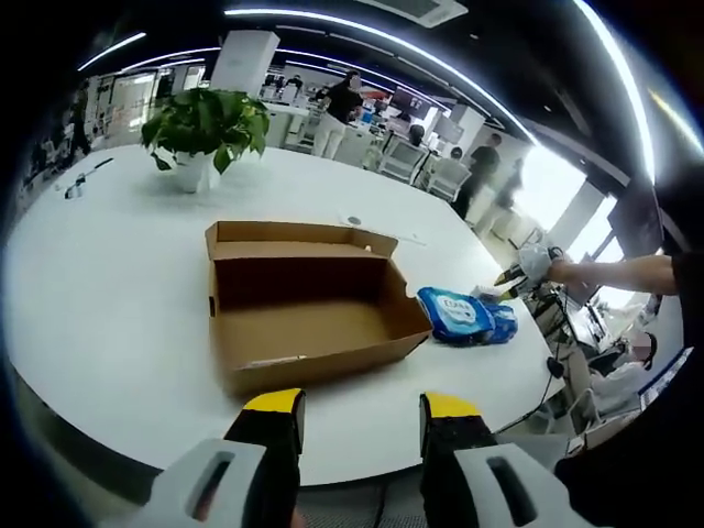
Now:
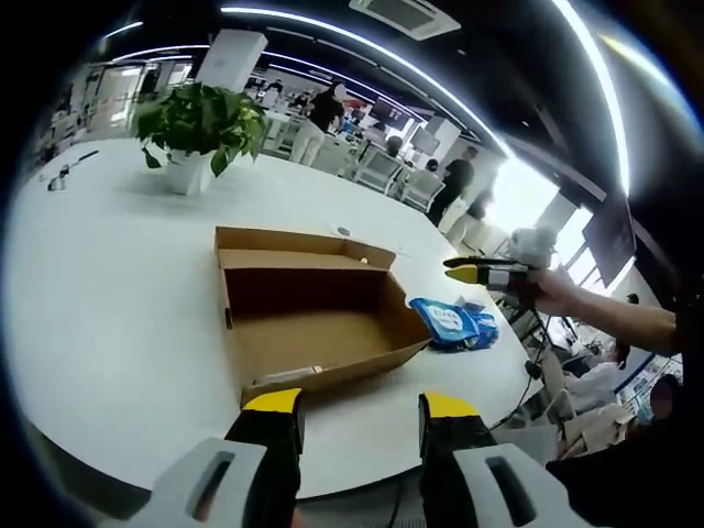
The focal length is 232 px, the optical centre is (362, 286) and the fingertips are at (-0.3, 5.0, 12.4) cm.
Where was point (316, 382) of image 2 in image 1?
[301, 370]
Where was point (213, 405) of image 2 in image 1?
[198, 388]
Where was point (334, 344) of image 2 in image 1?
[330, 334]
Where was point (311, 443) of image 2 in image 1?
[310, 440]
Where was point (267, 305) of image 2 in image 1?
[261, 294]
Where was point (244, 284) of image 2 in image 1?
[235, 274]
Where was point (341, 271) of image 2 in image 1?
[338, 259]
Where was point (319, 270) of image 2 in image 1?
[314, 258]
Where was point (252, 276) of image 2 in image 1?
[243, 266]
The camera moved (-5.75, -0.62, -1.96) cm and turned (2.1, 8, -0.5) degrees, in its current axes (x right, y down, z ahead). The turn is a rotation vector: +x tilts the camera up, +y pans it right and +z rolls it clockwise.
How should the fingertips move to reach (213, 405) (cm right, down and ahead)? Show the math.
In image 1: (198, 388)
Lens distortion: too large to triangulate
Depth ≈ 20.6 cm
Right of the camera ≈ -17.6 cm
Down from the camera ≈ 14.0 cm
From the fingertips = (right, down, depth) - fingertips = (-17.6, 14.0, 20.6) - (-0.3, 5.0, 12.4) = (-17.3, 9.0, 8.2) cm
Between the fingers? no
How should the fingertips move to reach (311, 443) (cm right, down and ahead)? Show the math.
In image 1: (310, 440)
Lens distortion: too large to triangulate
Depth ≈ 23.3 cm
Right of the camera ≈ -6.3 cm
Down from the camera ≈ 19.3 cm
From the fingertips = (right, down, depth) - fingertips = (-6.3, 19.3, 23.3) - (-0.3, 5.0, 12.4) = (-6.0, 14.3, 10.9) cm
Between the fingers? no
